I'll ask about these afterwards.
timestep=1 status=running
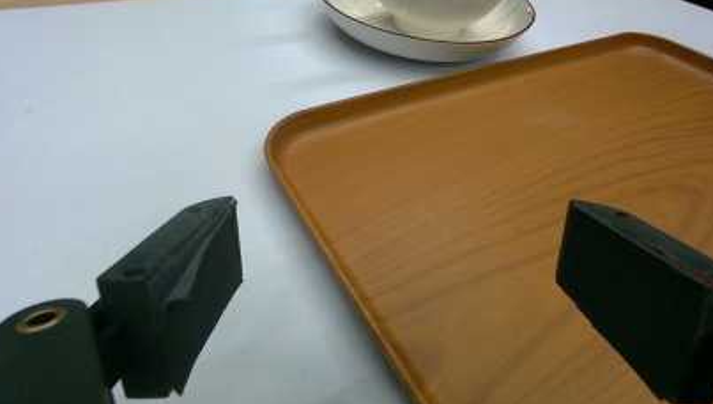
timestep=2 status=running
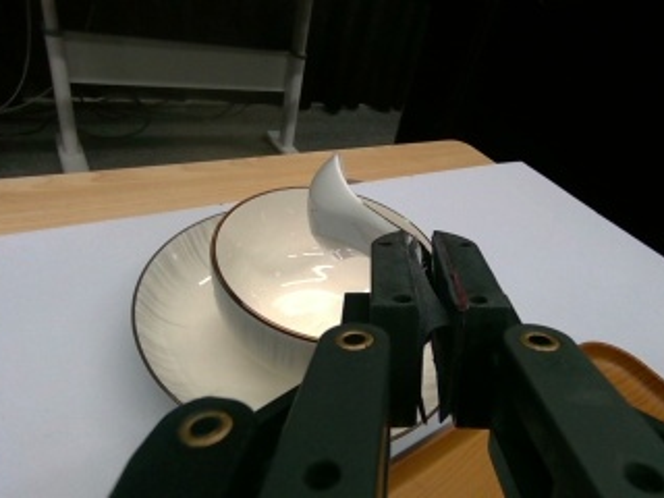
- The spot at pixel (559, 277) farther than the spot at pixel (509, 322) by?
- around 27.9 cm
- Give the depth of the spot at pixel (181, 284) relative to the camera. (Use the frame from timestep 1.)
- around 7.0 cm
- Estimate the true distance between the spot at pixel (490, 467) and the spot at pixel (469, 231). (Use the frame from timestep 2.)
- around 20.1 cm
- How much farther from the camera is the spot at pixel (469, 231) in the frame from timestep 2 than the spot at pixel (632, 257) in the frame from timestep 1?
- 29.5 cm
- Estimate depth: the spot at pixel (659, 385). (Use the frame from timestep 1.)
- around 6.5 cm
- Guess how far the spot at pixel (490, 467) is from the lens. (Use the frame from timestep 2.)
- around 20.9 cm
